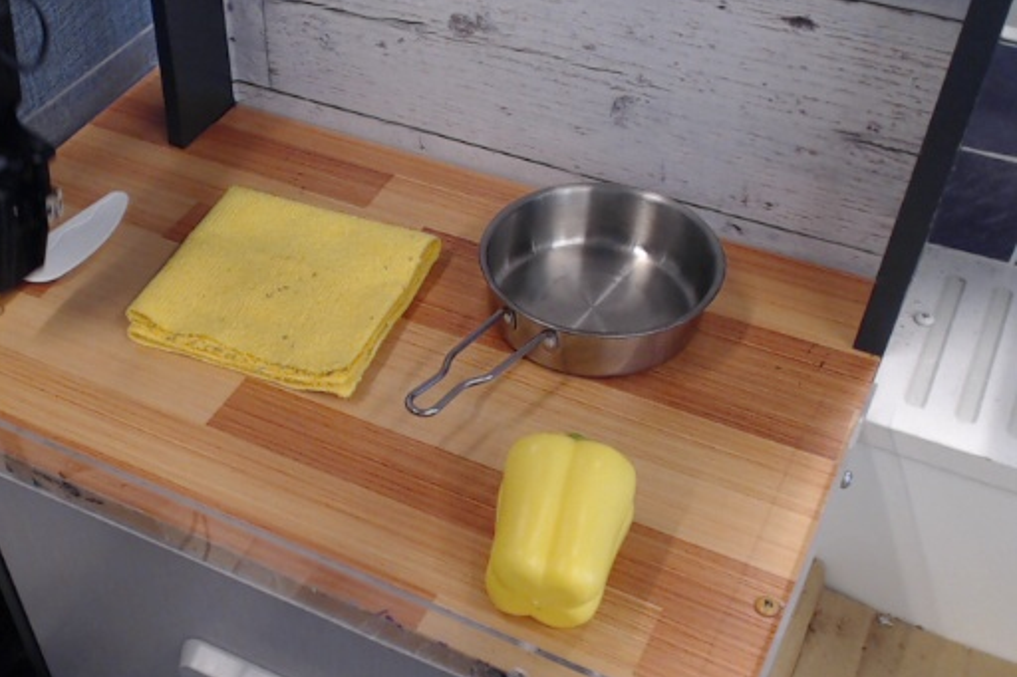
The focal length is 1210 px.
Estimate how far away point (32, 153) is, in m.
0.453
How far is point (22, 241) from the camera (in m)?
0.492
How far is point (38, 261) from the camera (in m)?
0.503
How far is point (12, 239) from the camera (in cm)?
47.1
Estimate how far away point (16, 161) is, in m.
0.470
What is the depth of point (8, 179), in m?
0.463
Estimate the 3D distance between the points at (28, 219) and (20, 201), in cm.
1.0
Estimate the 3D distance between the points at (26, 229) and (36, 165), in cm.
4.1
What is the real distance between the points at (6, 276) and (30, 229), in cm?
2.4
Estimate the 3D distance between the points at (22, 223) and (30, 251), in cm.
2.8
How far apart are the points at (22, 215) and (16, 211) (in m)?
0.004
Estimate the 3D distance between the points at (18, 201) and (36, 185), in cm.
1.0
